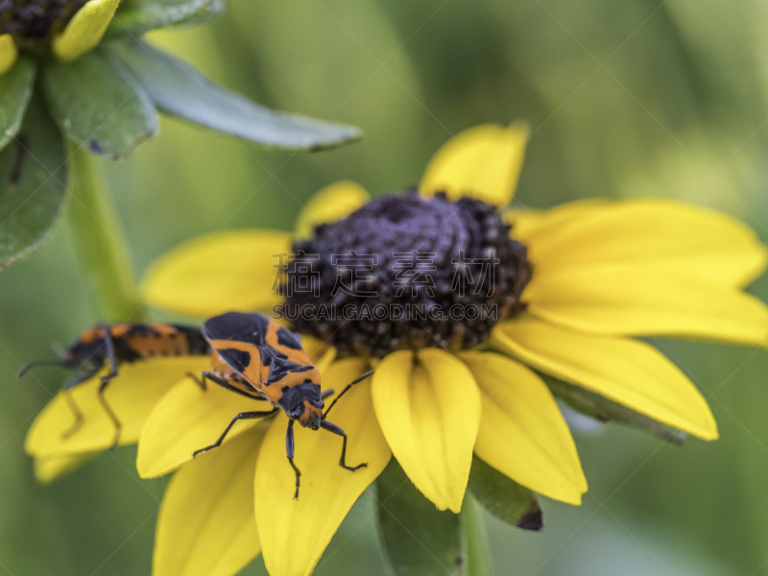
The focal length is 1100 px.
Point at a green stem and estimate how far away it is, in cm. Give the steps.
Location: (101, 240)
Endpoints: (70, 142), (124, 321)
Span in the image = √((124 − 70)² + (321 − 142)²) = 187 px
Physical span ≈ 1.3 cm
Depth = focal length × physical span ÷ span in the image = 1100 × 1.3 ÷ 187 = 7.6 cm
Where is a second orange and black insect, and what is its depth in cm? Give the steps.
Location: (271, 377)
Endpoints: (215, 318), (355, 469)
Span in the image = √((355 − 215)² + (469 − 318)²) = 206 px
Physical span ≈ 1.3 cm
Depth = focal length × physical span ÷ span in the image = 1100 × 1.3 ÷ 206 = 6.9 cm
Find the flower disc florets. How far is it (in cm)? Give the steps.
Location: (407, 276)
Endpoints: (284, 293), (526, 260)
Span in the image = √((526 − 284)² + (293 − 260)²) = 244 px
Physical span ≈ 1.7 cm
Depth = focal length × physical span ÷ span in the image = 1100 × 1.7 ÷ 244 = 7.7 cm
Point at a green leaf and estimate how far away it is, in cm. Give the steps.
Location: (225, 105)
Endpoints: (109, 47), (355, 139)
Span in the image = √((355 − 109)² + (139 − 47)²) = 263 px
Physical span ≈ 1.7 cm
Depth = focal length × physical span ÷ span in the image = 1100 × 1.7 ÷ 263 = 7.1 cm
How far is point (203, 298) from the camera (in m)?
0.09
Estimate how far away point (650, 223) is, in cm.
8.1
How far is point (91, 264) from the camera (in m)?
0.08
